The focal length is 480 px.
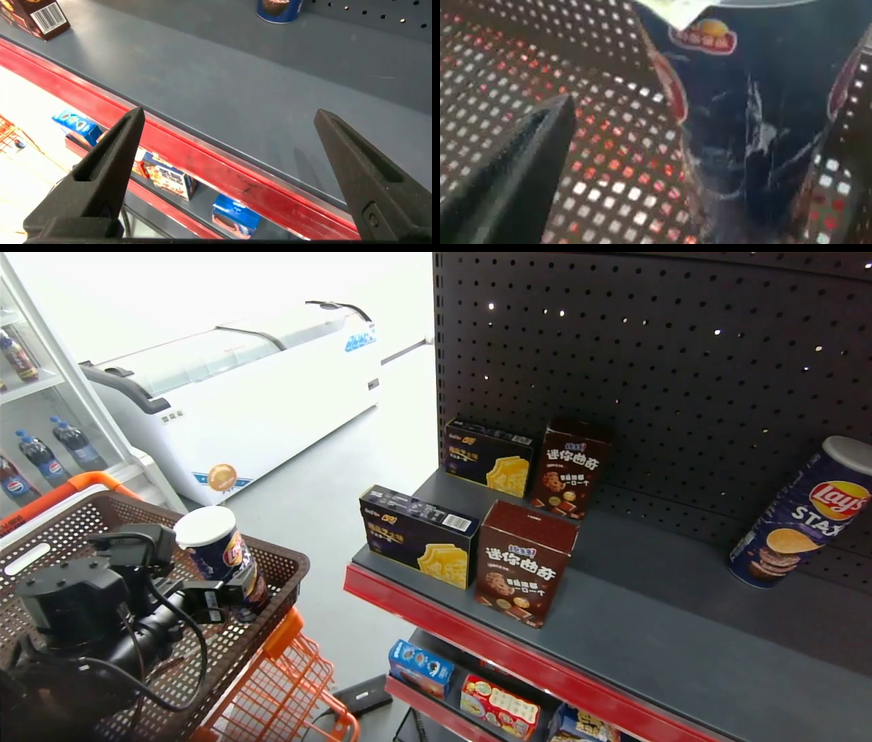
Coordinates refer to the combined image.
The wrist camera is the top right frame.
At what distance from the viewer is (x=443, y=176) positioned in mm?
328

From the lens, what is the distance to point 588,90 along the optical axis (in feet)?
1.12

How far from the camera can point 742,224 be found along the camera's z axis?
0.17 meters

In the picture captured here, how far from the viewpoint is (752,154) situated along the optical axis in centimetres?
12.4

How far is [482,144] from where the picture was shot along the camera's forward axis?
335 mm

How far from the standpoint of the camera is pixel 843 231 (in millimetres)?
257

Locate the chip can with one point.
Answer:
(756, 93)

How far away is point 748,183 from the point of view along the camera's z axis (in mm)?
138
